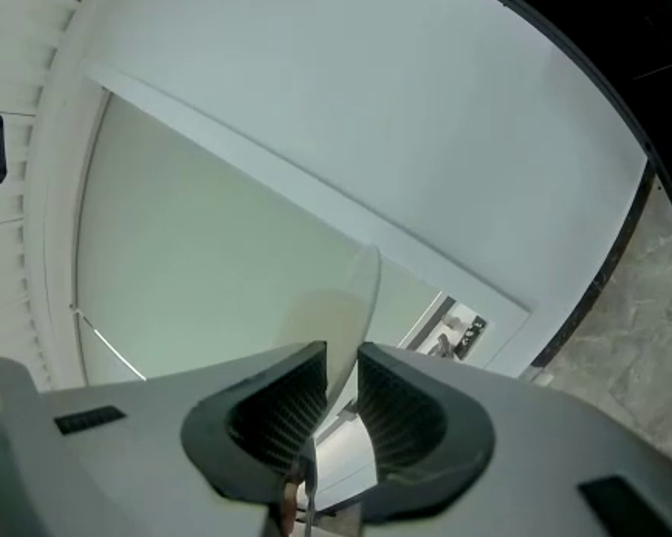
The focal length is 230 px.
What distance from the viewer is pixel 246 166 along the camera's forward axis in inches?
24.44

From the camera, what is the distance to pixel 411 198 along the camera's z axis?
22.75 inches

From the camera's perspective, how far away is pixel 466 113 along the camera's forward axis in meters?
0.475

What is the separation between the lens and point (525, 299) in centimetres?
61.3

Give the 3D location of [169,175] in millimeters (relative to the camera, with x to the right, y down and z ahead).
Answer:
(-782, -409, 905)

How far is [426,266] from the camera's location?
0.632m

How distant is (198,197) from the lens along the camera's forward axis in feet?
3.000

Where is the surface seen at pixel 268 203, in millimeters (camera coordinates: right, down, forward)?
(-268, -252, 880)

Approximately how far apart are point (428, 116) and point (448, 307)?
706 millimetres

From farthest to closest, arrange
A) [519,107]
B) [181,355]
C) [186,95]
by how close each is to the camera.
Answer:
[181,355]
[186,95]
[519,107]

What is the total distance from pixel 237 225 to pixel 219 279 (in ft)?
0.917

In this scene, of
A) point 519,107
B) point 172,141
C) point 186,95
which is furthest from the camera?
point 172,141

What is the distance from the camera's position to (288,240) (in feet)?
3.001

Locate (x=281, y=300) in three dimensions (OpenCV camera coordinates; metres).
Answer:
(-0.236, 0.142, 1.005)

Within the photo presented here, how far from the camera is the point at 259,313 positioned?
1041mm

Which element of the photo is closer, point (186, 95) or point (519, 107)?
point (519, 107)

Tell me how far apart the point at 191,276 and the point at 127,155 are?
743 mm

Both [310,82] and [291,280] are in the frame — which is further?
[291,280]

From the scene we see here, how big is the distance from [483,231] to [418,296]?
39.8cm

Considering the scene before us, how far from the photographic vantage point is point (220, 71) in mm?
533

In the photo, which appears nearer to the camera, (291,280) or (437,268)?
(437,268)

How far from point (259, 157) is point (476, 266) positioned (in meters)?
0.697

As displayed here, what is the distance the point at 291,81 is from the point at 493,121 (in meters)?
0.563
